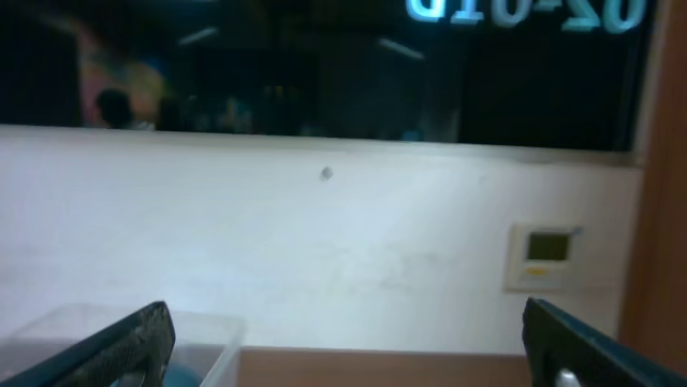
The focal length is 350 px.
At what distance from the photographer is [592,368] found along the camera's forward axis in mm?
66

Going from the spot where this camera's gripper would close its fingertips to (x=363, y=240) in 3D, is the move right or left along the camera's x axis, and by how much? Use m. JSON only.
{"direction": "right", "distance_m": 0.041}

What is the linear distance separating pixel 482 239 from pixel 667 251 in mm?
290

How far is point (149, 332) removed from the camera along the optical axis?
3.37 inches

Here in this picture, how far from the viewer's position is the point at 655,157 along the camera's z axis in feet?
1.959

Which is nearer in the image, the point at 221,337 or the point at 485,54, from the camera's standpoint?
the point at 221,337

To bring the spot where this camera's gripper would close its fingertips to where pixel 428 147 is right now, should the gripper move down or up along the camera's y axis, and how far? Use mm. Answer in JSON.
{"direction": "up", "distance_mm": 114}

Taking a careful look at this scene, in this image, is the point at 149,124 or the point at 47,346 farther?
the point at 149,124

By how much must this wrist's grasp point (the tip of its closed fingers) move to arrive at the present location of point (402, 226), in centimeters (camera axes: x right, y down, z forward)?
(11.0, 2.6, 52.8)

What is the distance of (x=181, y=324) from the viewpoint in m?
0.491

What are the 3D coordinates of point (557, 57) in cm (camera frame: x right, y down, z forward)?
(39.1, -24.2, 62.0)

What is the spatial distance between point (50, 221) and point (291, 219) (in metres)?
0.428

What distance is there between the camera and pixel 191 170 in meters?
0.607

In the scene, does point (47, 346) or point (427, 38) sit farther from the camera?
point (427, 38)

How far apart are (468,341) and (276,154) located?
49.8cm

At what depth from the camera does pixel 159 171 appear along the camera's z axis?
0.606 m

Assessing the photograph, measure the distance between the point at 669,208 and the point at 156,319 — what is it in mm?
762

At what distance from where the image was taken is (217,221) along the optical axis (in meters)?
0.618

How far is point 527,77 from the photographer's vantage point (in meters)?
0.624

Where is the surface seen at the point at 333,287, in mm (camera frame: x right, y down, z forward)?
(-13, 174, 637)

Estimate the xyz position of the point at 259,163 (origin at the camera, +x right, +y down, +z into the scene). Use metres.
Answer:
(-0.141, -0.049, 0.608)

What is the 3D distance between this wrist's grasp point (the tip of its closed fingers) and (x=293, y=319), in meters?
0.592

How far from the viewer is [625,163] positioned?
2.038 ft

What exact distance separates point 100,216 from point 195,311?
9.41 inches

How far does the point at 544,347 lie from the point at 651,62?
772 mm
